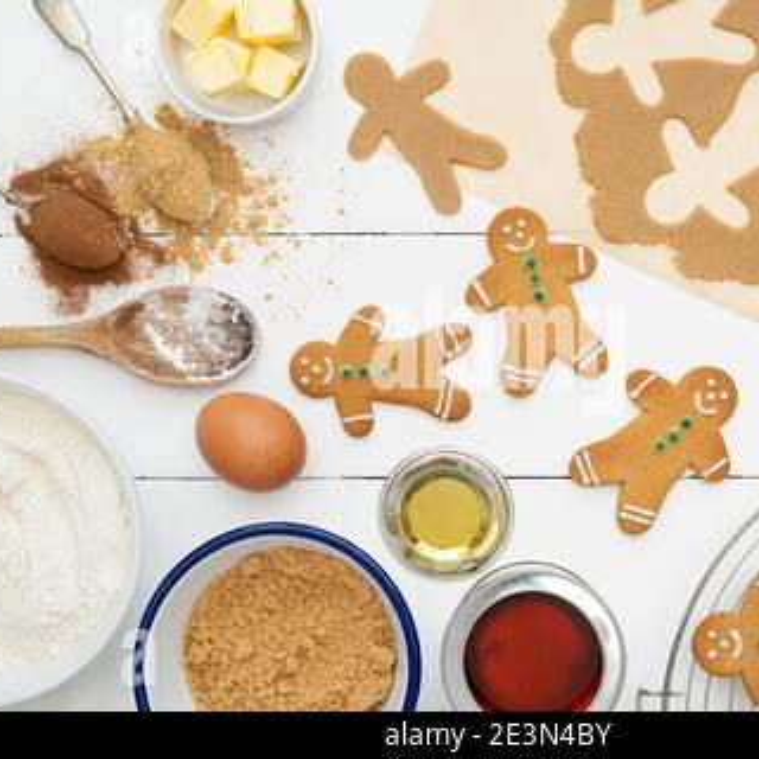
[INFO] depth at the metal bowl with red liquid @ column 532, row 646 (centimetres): 100.3
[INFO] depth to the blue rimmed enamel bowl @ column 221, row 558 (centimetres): 102.0
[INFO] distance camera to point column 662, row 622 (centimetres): 106.5
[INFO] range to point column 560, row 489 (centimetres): 106.7
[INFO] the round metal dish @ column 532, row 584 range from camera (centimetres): 103.2
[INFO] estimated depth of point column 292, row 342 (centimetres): 106.7
